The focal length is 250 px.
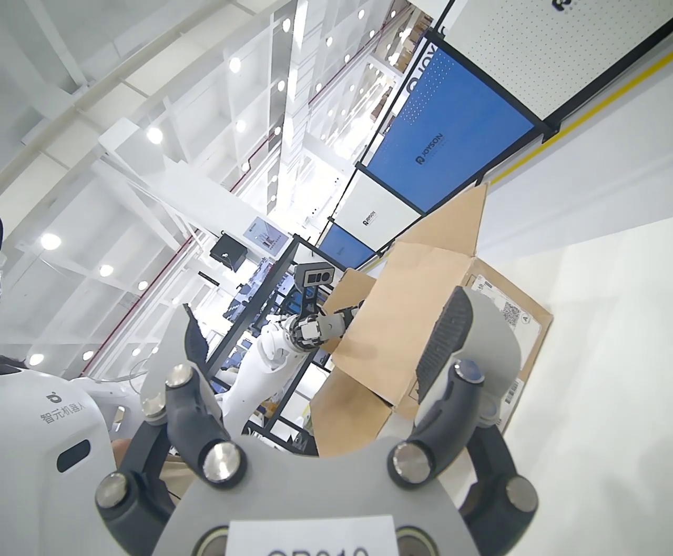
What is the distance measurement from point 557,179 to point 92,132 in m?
4.89

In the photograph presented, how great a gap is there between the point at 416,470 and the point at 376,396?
0.36 meters

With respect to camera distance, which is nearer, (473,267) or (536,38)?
(473,267)

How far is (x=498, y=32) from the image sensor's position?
151.1 cm

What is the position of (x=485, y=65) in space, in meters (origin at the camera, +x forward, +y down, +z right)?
(1.708, -1.466, 1.126)

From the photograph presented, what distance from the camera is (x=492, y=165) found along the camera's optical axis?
7.487 ft

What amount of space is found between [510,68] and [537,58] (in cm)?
17.1

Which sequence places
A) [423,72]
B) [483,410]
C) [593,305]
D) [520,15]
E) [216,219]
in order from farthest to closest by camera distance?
1. [216,219]
2. [423,72]
3. [520,15]
4. [593,305]
5. [483,410]

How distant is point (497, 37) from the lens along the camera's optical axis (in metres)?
1.54

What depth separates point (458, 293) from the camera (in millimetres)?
98

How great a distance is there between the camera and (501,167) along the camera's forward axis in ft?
7.40

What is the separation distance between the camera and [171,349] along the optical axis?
8.9cm

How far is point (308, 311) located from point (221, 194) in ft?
12.38

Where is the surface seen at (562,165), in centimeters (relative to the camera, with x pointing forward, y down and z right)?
(150.0, -66.4, 147.3)

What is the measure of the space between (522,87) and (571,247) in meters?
2.06

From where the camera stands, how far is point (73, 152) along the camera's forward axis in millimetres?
3027

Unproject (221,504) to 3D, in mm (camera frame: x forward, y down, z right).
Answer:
(50, 48, -22)

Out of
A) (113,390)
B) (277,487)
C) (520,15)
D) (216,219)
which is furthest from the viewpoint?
(216,219)

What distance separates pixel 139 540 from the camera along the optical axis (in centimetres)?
5.0

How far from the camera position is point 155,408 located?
0.242ft

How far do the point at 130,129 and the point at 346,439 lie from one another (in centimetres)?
434.1

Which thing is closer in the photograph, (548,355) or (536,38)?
(548,355)

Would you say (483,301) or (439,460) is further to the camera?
(483,301)
